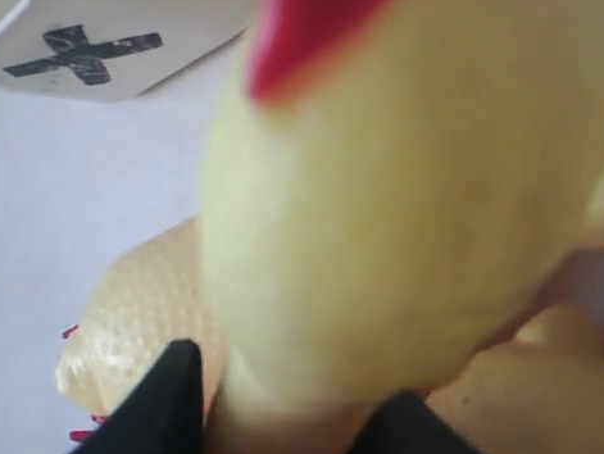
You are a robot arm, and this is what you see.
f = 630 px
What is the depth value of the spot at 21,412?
38.8 centimetres
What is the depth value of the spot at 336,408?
8.4 centimetres
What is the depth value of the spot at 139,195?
31.7 centimetres
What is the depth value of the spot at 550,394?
13.9 centimetres
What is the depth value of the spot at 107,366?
20.2 centimetres
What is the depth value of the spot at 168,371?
9.9 centimetres
